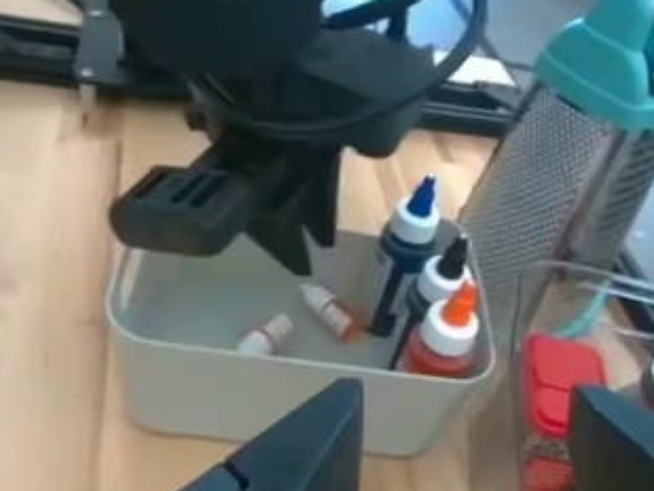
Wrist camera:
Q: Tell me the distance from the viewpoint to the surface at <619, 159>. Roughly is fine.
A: 40 cm
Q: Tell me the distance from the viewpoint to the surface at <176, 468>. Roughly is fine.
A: 36 cm
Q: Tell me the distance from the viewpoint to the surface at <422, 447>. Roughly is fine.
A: 38 cm
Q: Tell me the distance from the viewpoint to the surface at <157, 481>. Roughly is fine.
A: 36 cm
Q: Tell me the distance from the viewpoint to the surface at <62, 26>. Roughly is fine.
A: 65 cm
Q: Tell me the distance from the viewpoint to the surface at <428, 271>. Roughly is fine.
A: 37 cm
